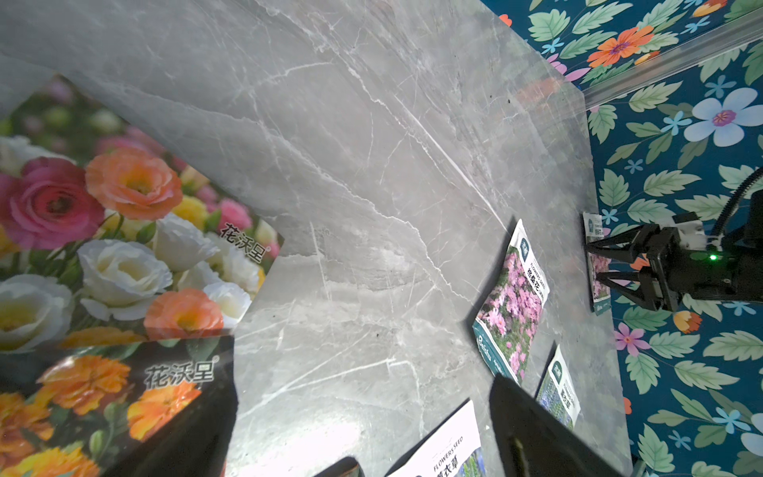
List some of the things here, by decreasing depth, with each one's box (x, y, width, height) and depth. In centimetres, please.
flower seed packet: [473, 220, 77, 164]; 29.1 cm
flower seed packet: [389, 400, 97, 77]; 23.7 cm
flower seed packet: [0, 76, 283, 275]; 12.0 cm
flower seed packet: [0, 336, 234, 141]; 10.7 cm

